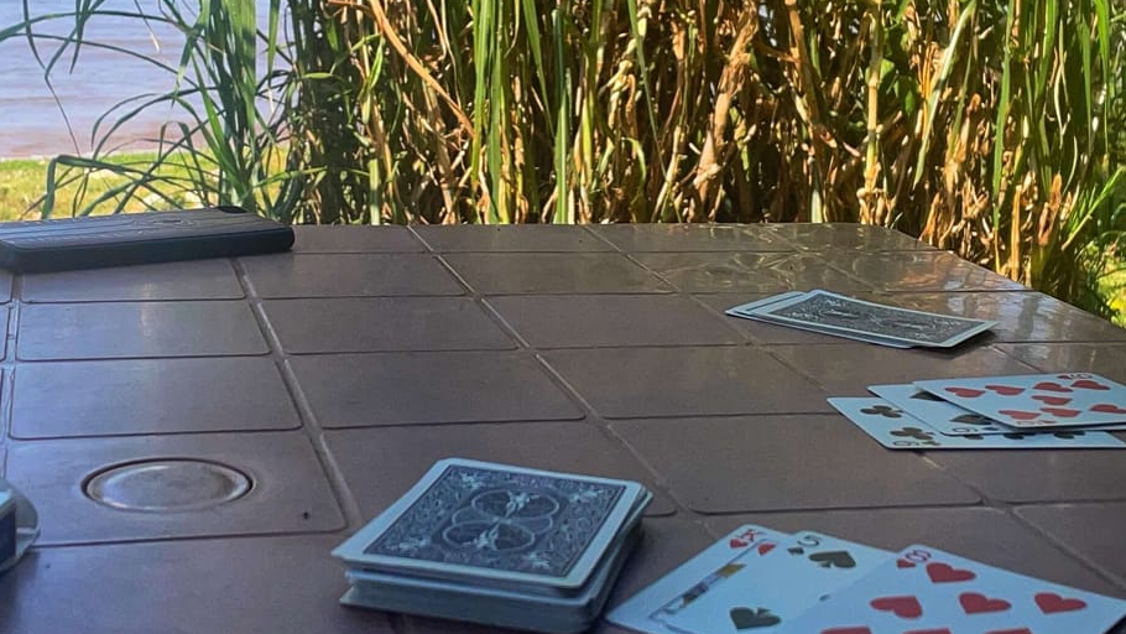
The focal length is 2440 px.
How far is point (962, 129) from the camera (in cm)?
132.3
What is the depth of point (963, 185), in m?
1.34
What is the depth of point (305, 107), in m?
1.47
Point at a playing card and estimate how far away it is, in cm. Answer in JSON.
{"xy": [955, 627], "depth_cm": 60.3}
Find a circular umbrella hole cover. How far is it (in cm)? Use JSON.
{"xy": [166, 486], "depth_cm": 70.2}
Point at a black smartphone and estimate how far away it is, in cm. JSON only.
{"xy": [124, 238], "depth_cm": 106.2}
